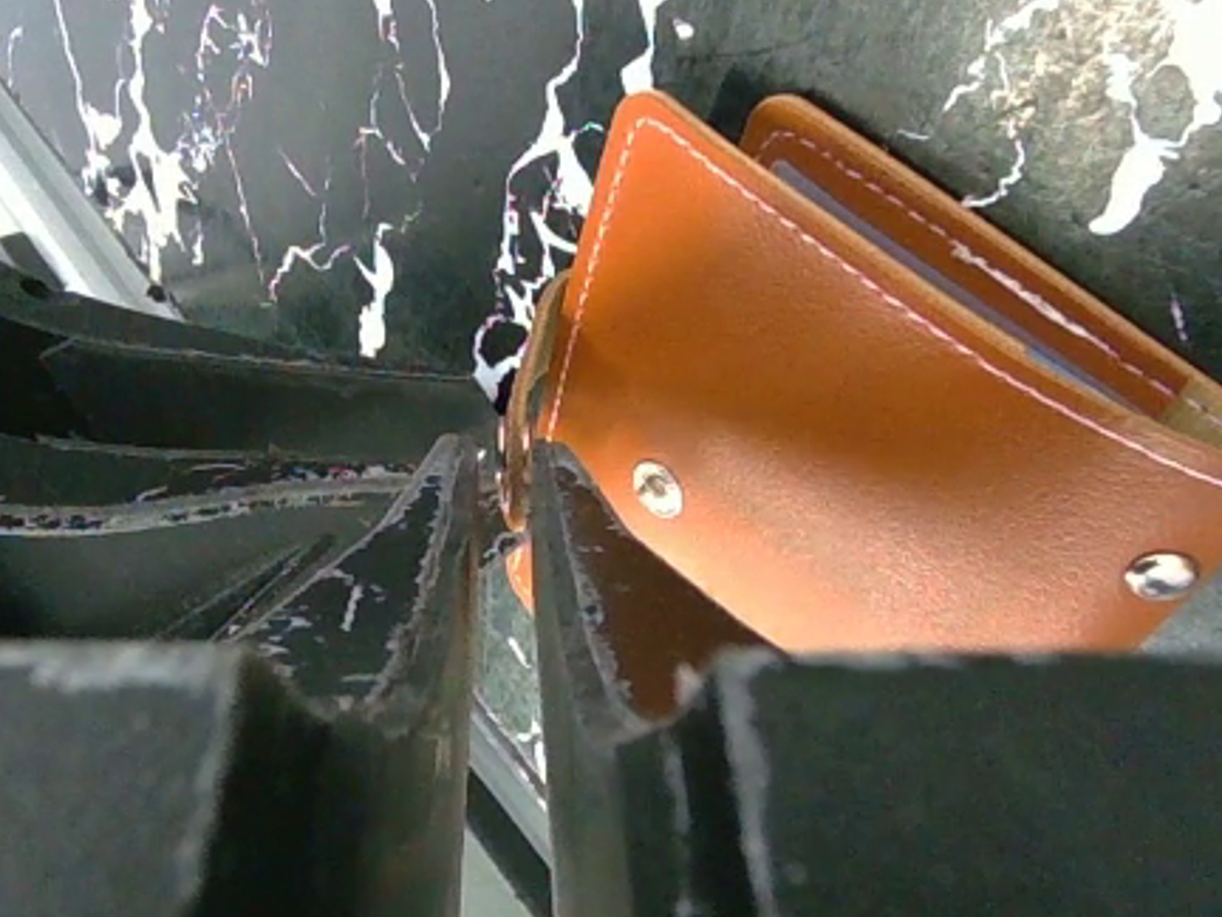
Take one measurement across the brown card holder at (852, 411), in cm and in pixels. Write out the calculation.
Actual size ≈ 8.1 cm
Edges: (576, 265), (1203, 579)
Size in the image = √((1203 - 576)² + (579 - 265)²) = 701 px
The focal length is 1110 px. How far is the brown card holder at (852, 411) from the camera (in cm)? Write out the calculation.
Depth = focal length · actual size / size in the image = 1110 · 8.1 / 701 = 12.8 cm
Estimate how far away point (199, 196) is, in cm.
27.7
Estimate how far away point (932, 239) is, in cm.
12.6
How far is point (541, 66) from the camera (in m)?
0.17
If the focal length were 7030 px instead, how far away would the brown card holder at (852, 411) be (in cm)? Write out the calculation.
Depth = focal length · actual size / size in the image = 7030 · 8.1 / 701 = 81.2 cm
